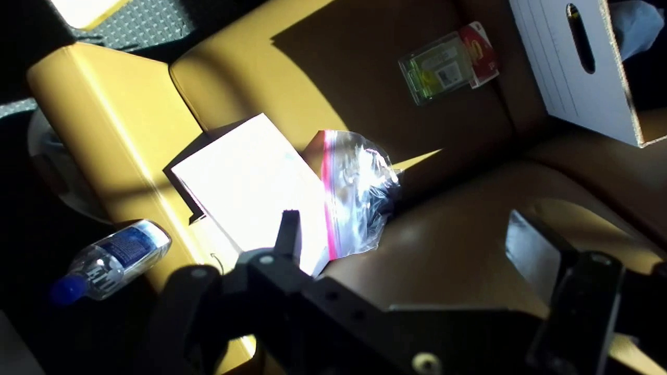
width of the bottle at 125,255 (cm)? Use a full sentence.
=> To grasp the bottle at 125,255, the gripper must open about 6.7 cm.
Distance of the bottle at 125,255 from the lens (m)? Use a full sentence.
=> From the lens, the bottle at 125,255 is about 0.494 m away.
